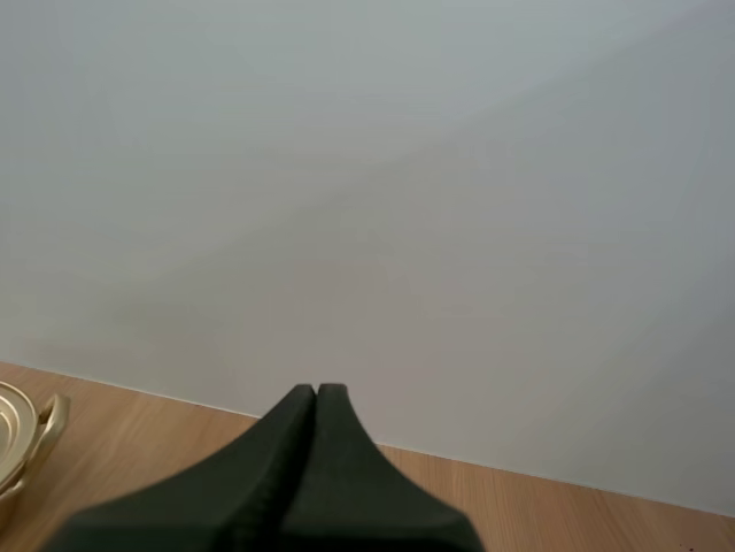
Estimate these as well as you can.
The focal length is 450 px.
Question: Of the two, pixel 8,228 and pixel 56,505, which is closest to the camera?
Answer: Pixel 56,505

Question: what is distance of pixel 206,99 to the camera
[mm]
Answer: 352 millimeters

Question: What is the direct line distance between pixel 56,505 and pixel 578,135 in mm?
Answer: 508 millimeters

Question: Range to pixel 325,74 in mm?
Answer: 336 millimeters

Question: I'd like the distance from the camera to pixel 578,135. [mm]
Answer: 338 millimeters

